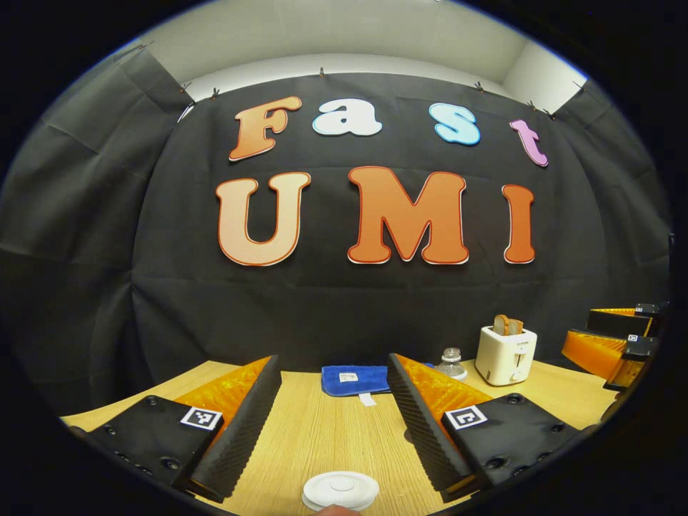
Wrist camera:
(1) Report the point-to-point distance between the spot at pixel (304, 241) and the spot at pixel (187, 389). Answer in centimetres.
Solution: 57.6 cm
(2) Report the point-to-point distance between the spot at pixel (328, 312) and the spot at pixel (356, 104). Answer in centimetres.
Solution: 82.4 cm
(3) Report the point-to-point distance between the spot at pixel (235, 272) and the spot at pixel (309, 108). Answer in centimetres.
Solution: 71.2 cm
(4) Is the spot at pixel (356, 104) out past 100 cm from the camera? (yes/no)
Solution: no
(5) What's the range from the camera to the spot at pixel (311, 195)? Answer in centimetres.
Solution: 62.7 cm
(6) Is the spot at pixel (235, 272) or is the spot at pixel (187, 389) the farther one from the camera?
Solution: the spot at pixel (235, 272)
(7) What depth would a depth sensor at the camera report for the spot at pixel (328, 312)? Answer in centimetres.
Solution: 61.5 cm
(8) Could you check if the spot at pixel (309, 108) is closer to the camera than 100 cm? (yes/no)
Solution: yes
